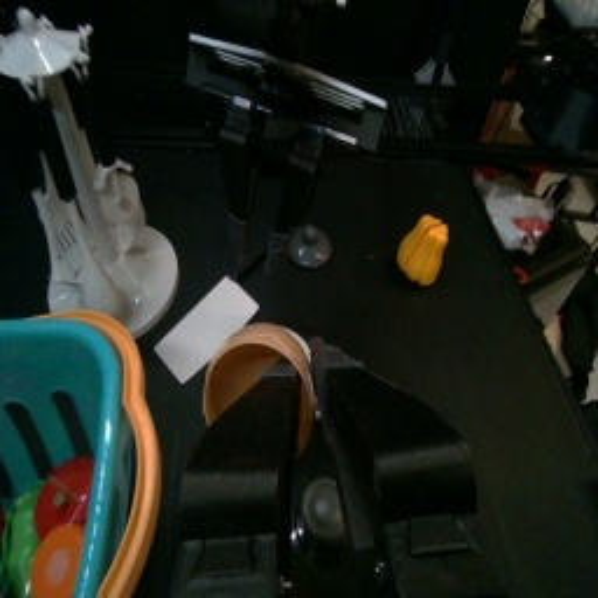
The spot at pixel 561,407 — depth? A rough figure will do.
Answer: 41 centimeters
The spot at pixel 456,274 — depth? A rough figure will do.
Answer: 50 centimeters
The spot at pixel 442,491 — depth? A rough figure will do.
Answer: 7 centimeters
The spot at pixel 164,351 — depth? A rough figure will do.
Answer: 40 centimeters
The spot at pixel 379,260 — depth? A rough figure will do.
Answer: 50 centimeters
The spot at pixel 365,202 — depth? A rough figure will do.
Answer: 57 centimeters
